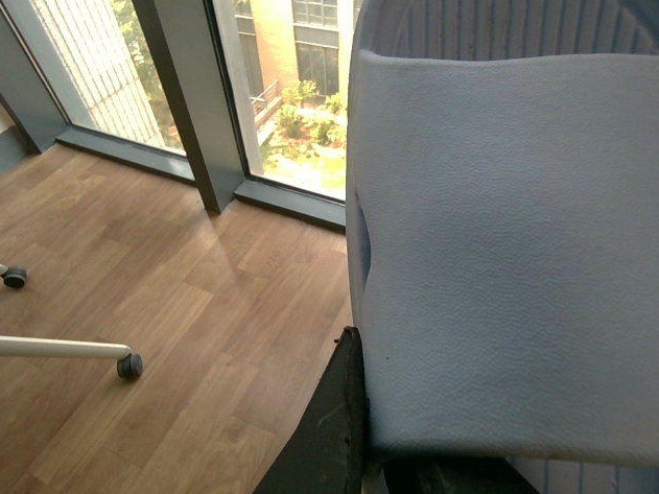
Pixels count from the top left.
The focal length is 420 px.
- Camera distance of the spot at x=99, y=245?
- around 1150 mm
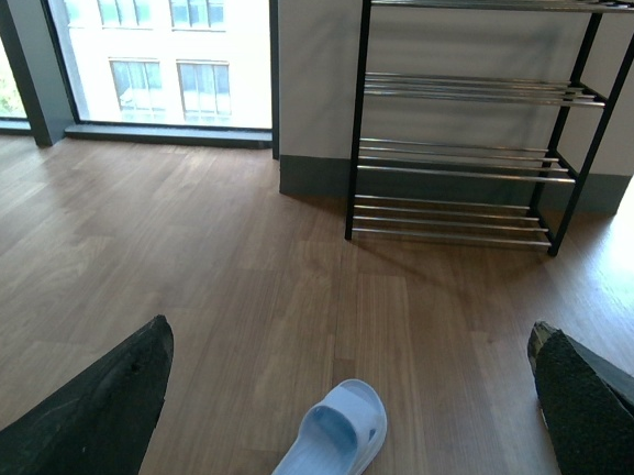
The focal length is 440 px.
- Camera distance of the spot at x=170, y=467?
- around 583 mm
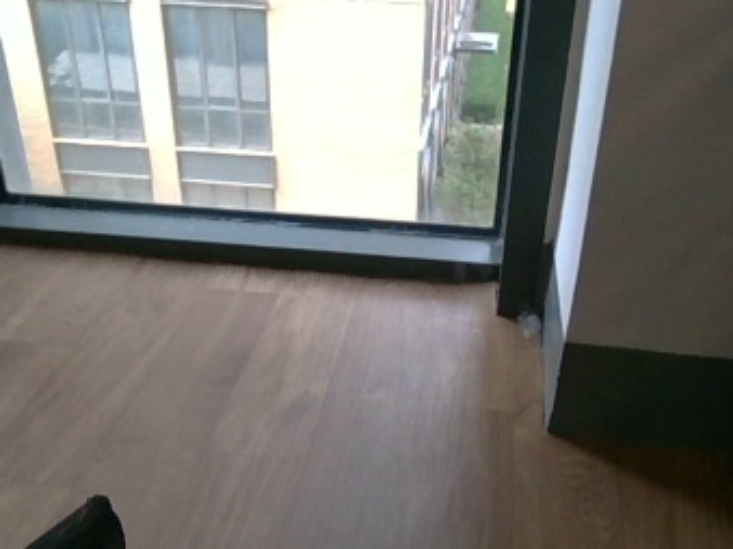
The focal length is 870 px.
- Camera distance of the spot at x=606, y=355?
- around 816 mm
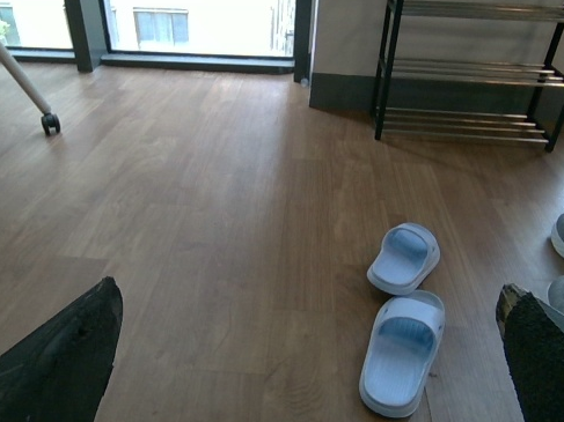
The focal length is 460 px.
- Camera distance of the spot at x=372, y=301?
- around 784 mm
